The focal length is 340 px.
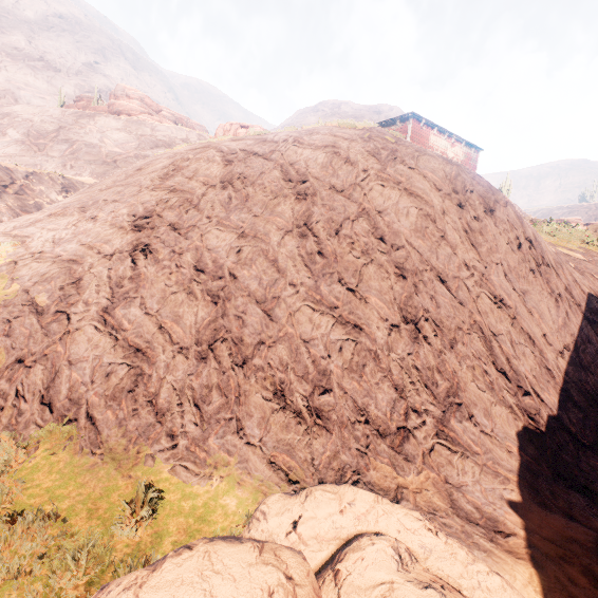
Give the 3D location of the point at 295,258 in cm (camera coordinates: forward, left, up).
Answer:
(808, 10, 99)

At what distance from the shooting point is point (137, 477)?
488cm

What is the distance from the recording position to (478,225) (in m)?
9.01

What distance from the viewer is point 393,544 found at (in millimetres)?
2259

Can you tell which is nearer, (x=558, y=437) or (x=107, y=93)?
(x=558, y=437)

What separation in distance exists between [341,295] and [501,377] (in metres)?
3.66

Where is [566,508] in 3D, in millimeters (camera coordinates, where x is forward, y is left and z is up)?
(5412, -4114, -3217)

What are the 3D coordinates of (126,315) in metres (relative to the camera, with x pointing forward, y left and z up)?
(6.77, 3.51, -0.32)

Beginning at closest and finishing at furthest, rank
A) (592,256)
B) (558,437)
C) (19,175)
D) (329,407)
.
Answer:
(329,407) < (558,437) < (592,256) < (19,175)

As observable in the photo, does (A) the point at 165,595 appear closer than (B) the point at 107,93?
Yes

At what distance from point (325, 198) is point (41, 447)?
8.05 metres

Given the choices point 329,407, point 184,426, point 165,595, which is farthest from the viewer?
point 329,407

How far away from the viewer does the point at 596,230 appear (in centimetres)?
1529

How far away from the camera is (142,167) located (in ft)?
43.7

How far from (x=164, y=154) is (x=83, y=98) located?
5538cm

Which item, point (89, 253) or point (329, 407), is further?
point (89, 253)

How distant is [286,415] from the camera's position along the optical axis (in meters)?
5.86

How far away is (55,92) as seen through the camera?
6239 cm

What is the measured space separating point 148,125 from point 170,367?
51.2m

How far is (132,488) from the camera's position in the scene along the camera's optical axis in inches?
185

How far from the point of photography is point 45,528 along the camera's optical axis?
3.91 metres

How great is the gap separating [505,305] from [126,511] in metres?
8.41

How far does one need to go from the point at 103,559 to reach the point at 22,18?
110471 millimetres
